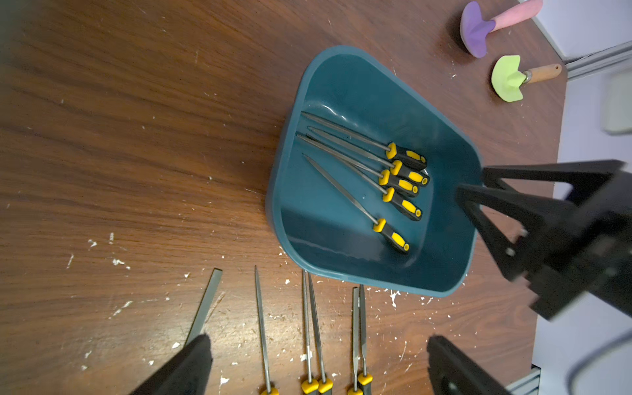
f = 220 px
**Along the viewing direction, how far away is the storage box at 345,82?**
About 205 millimetres

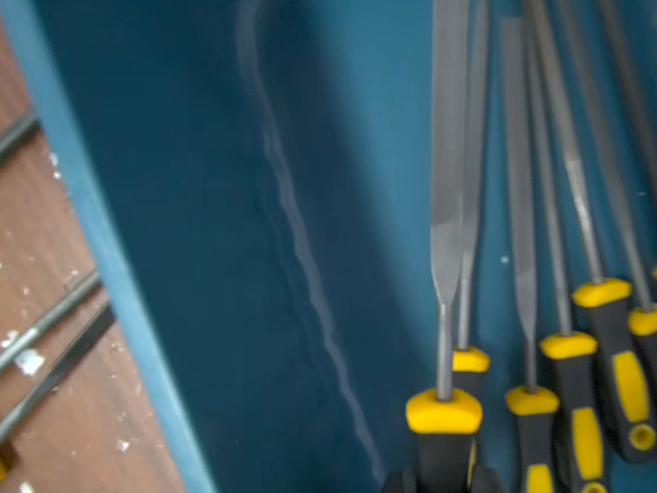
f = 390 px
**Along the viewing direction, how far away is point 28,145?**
About 153 millimetres

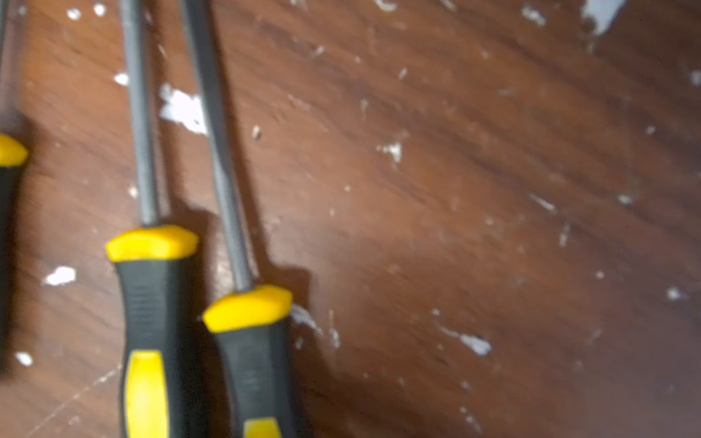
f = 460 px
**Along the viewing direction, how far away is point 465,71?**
About 93 millimetres

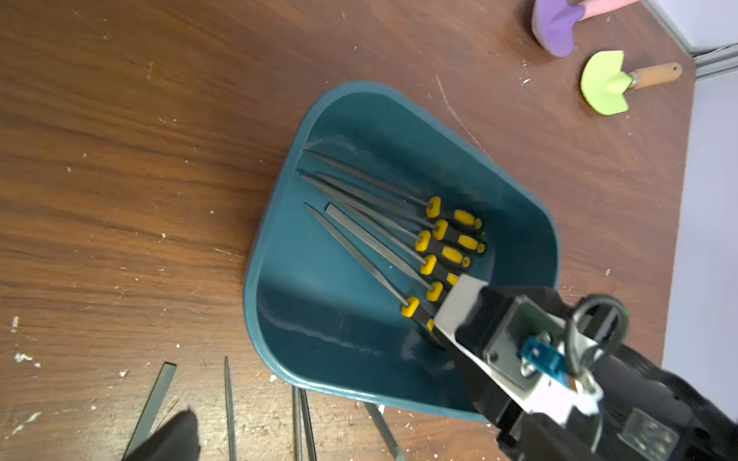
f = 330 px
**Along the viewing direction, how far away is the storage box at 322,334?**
About 249 millimetres

